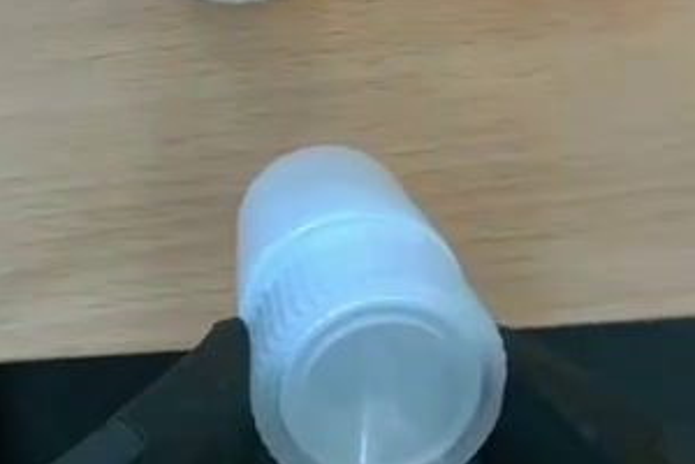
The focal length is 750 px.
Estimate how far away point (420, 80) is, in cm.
14.2
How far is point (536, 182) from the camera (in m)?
0.143
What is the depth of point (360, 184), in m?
0.131
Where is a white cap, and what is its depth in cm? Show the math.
Location: (376, 344)
Opposite edges: (252, 336), (481, 306)
Apparent span = sqrt((481 - 252)^2 + (336 - 306)^2) = 231 px
True span: about 2.8 cm
Distance = focal length * true span / apparent span = 750 * 2.8 / 231 = 9.1 cm
